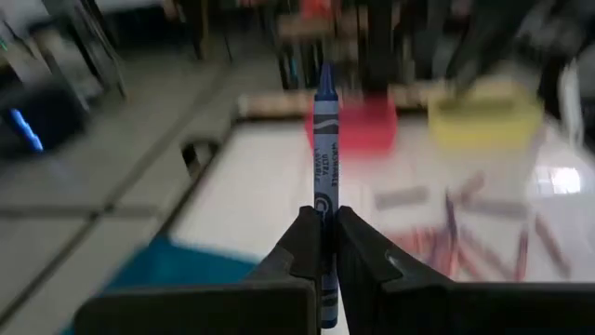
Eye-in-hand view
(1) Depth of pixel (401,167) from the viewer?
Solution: Roughly 25.0 inches.
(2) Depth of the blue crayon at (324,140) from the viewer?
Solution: Roughly 3.8 inches.
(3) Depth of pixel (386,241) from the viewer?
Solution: Roughly 3.1 inches.
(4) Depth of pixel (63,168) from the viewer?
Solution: Roughly 100.1 inches.
